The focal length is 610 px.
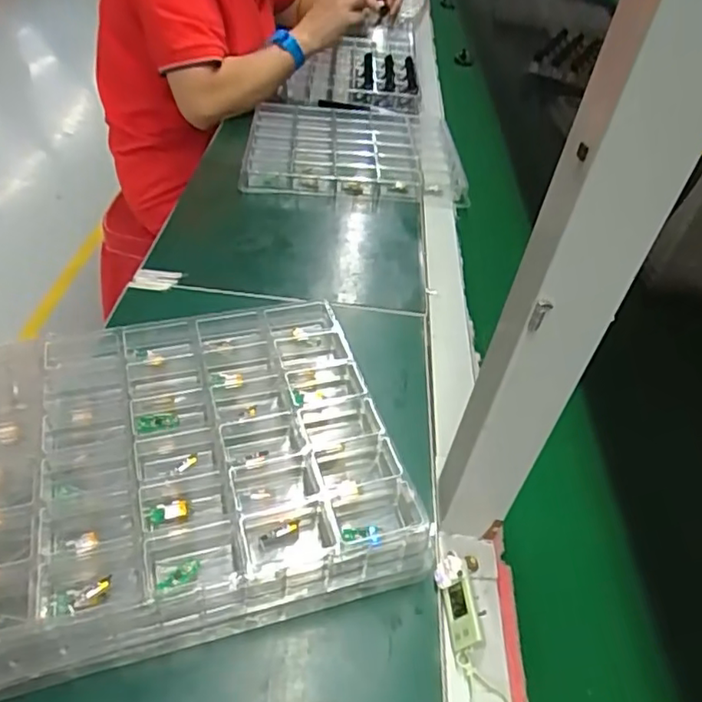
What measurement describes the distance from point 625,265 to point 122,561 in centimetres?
32.4

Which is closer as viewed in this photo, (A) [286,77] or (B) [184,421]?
(B) [184,421]

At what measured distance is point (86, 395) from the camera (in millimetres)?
460

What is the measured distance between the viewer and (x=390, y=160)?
2.668ft

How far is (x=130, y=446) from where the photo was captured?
416 millimetres

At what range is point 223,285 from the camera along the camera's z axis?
2.011 ft

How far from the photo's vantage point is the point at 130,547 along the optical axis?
1.214 feet

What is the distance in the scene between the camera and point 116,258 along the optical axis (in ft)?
3.84

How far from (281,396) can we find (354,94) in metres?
0.69

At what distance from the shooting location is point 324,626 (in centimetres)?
38.0

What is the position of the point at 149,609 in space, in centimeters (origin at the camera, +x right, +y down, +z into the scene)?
(-11.4, 14.6, 34.2)

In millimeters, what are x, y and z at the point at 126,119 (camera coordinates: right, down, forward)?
(-368, -381, 993)

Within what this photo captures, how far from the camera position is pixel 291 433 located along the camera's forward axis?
0.45 m

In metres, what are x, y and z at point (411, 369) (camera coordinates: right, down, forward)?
(0.055, 0.017, 0.547)

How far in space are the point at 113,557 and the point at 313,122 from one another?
70.5 cm

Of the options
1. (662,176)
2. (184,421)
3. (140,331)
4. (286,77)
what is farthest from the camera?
(286,77)

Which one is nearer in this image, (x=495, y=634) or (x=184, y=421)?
(x=495, y=634)

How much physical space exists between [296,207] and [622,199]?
56.7 centimetres

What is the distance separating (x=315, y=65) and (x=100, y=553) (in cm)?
89.6

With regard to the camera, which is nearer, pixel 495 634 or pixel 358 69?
pixel 495 634

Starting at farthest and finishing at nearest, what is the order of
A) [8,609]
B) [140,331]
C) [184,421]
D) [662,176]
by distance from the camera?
1. [140,331]
2. [184,421]
3. [8,609]
4. [662,176]

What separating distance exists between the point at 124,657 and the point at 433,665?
183mm

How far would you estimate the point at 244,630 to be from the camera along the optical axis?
14.83 inches
